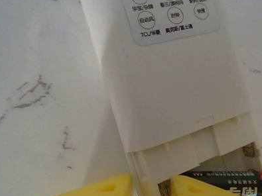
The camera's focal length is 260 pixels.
Question: Is the spot at (74, 158) less than 20 centimeters away from where the picture was taken? (Y/N)
Answer: Y

Question: Give me the depth of the remote at pixel (171, 82).
Answer: 8.7 centimeters

Question: What's the z-distance of the spot at (205, 187) from the camera?
Answer: 7.7 centimeters

